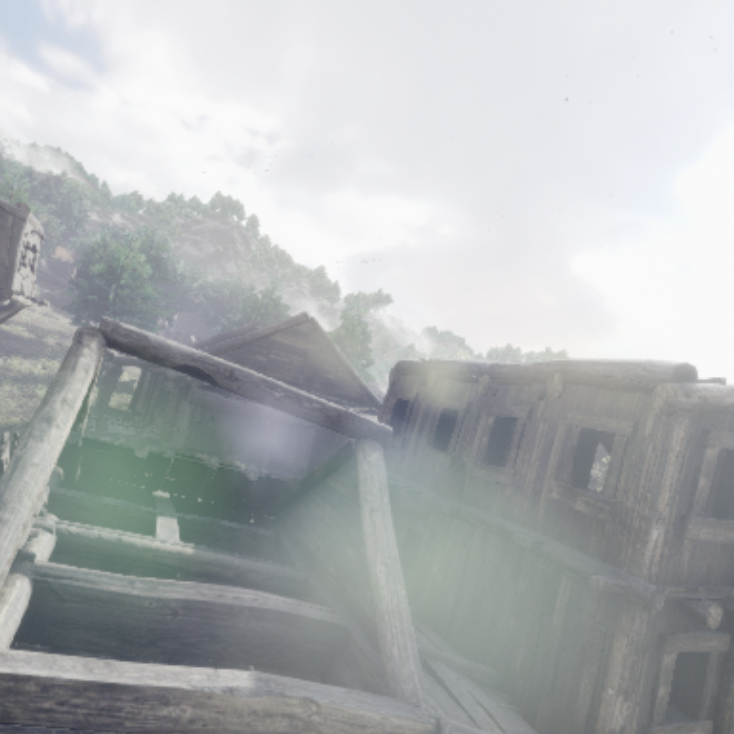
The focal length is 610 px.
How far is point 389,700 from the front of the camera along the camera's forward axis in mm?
6307

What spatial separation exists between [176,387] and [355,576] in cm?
1545

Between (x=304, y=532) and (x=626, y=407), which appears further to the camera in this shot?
(x=304, y=532)

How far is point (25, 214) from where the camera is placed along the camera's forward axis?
21.3m

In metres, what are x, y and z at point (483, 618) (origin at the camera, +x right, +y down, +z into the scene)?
(2.00, 4.34, 10.18)

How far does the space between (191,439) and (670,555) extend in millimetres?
18262

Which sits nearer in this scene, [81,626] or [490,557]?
[81,626]

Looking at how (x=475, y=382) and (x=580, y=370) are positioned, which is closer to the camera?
(x=580, y=370)

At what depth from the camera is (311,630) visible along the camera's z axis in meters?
8.02

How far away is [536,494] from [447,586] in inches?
108

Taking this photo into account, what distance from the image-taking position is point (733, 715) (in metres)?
8.26

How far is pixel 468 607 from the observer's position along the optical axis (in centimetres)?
1050

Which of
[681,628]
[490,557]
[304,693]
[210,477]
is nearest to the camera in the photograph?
[304,693]

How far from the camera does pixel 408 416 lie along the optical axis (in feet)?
48.7

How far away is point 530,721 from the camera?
867 centimetres

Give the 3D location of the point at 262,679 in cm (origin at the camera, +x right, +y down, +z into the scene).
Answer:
(-102, 309, 582)

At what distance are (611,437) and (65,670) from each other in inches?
567

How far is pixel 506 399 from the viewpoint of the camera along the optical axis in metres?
11.6

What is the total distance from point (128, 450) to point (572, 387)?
8407 millimetres

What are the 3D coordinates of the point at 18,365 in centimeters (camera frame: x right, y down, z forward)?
(-2096, 5, 3683)

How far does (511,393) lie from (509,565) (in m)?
3.18

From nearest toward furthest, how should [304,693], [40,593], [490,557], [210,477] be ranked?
[304,693] → [40,593] → [490,557] → [210,477]

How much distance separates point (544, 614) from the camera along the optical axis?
9020 millimetres
